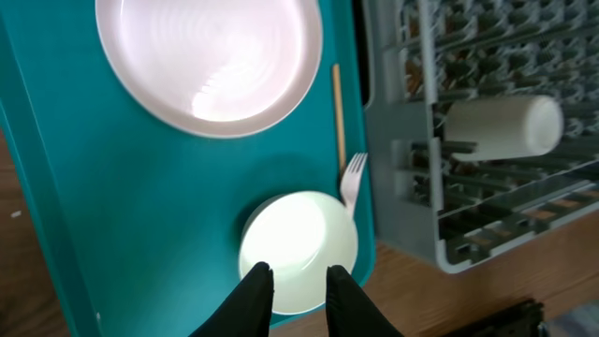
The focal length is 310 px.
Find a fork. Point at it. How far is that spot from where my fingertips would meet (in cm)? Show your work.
Where the fingertips would meet: pixel (297, 276), depth ≈ 9.5 cm
Fork: pixel (352, 174), depth ≈ 33.0 cm
Ahead = object depth − fingertip depth = 33.0 − 9.5 = 23.5 cm
Right of the fingertips ≈ 5.7 cm
Down from the fingertips ≈ -2.8 cm
Total distance = √(ahead² + right² + down²) = √(23.5² + 5.7² + (-2.8)²) = 24.3 cm
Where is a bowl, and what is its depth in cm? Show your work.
Location: (215, 59)
Opposite edges: (112, 68), (317, 68)
Span in pixels = 317 − 112 = 205 px
True span ≈ 17.5 cm
Depth = focal length × true span / span in pixels = 310 × 17.5 / 205 = 26.5 cm
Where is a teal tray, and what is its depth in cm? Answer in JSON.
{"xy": [144, 192], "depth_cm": 27.1}
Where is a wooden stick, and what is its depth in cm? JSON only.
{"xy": [335, 66], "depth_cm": 31.9}
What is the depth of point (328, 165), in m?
0.34
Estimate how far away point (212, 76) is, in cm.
27.5
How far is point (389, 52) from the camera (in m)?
0.28
